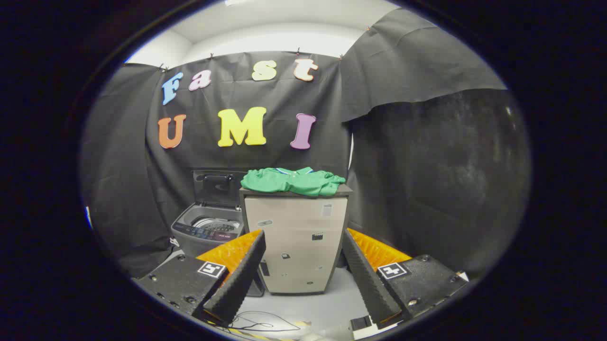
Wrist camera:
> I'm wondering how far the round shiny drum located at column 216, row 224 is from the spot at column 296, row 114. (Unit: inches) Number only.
38.2
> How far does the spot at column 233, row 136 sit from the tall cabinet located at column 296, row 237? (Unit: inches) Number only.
34.4
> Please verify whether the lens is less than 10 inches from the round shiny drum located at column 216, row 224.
no
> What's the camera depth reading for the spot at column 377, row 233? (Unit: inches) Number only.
31.2
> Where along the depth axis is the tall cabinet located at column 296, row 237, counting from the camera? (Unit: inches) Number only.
21.1
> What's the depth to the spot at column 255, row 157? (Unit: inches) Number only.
41.2
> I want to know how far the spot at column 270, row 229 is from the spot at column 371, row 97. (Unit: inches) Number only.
33.8
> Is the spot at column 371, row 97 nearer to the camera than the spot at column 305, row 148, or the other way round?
spot at column 371, row 97
